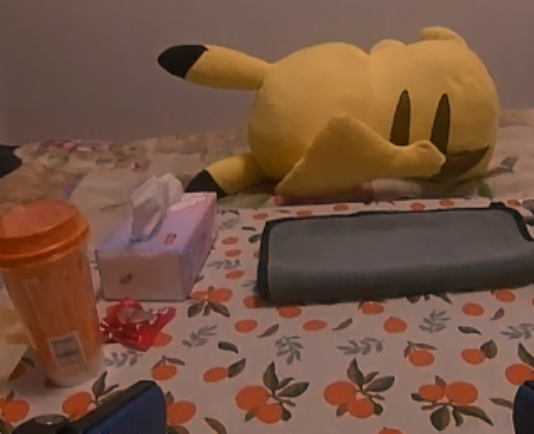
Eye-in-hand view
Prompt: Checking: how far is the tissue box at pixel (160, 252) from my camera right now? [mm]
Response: About 509 millimeters from the camera.

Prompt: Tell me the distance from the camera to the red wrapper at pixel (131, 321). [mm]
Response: It's roughly 471 millimeters from the lens.

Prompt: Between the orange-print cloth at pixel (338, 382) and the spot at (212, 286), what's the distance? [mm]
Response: They're about 199 millimeters apart.

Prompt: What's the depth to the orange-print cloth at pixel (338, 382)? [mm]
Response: The orange-print cloth at pixel (338, 382) sits about 392 millimeters away.

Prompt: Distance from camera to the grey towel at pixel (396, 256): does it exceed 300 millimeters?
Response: yes

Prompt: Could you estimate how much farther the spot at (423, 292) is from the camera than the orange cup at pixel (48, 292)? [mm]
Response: That's about 121 millimeters.

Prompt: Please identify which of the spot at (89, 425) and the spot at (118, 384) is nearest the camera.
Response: The spot at (89, 425).

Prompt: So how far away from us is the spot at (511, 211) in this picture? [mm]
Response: Roughly 618 millimeters.

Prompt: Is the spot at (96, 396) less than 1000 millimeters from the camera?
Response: yes

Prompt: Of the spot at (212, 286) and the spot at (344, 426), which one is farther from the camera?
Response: My answer is the spot at (212, 286).

